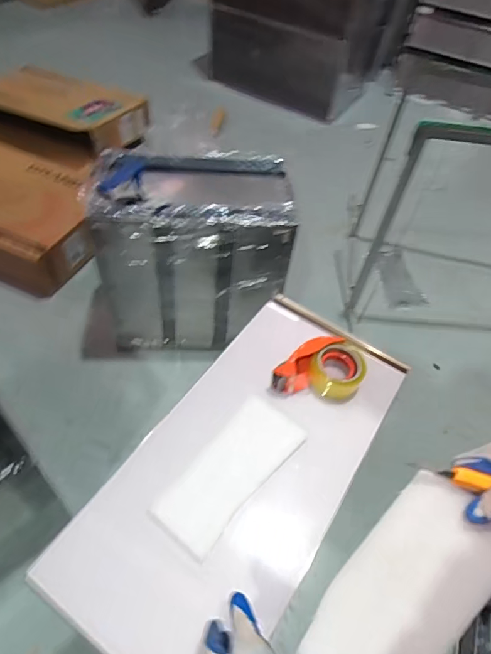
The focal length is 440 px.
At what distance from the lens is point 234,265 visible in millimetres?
1300

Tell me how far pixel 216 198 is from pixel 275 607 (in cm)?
111.0

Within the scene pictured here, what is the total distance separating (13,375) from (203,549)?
0.917 m

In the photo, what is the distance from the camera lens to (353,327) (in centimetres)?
175.0

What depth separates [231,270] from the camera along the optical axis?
51.57 inches

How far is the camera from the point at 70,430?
51.91 inches

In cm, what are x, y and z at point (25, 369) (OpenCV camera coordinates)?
(-68.2, 13.1, 135.3)

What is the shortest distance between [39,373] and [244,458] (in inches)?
34.35

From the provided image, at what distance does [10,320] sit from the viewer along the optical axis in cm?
142.9

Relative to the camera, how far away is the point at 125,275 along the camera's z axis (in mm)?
1275

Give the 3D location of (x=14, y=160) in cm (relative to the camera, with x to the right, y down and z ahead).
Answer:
(-90.2, -64.8, 170.3)

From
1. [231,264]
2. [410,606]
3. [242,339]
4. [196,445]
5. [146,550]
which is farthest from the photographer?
[231,264]

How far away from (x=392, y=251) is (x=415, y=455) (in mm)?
954

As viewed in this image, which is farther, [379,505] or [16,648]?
[379,505]

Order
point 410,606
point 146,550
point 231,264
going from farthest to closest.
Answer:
point 231,264 → point 146,550 → point 410,606

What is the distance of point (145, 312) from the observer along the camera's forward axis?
1.399 metres

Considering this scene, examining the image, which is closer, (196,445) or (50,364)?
(196,445)

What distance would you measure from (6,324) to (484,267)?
198.5 cm

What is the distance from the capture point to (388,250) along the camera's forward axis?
1999 millimetres

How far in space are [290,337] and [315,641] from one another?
57.5 centimetres

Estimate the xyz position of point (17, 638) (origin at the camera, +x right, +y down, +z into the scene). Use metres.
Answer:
(-0.531, 0.725, 1.015)

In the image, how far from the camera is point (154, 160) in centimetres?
128.6
